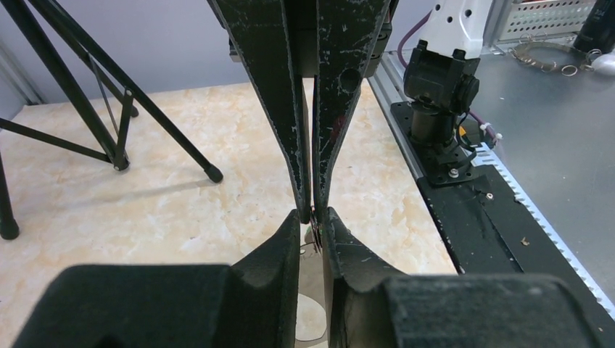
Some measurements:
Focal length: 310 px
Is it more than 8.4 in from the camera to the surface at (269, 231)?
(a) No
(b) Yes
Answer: (b) Yes
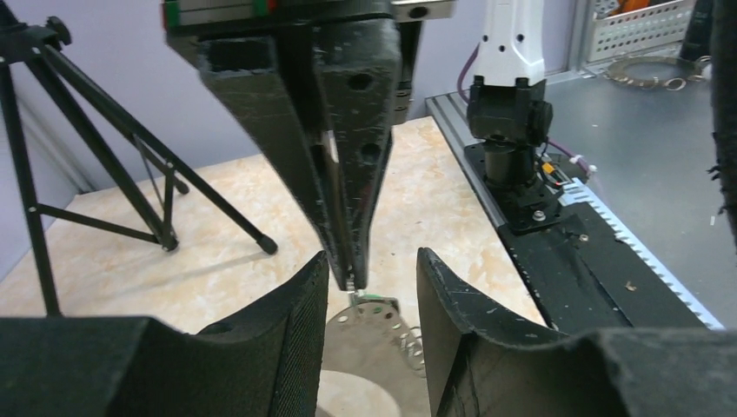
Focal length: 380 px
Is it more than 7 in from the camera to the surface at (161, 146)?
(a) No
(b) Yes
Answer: (b) Yes
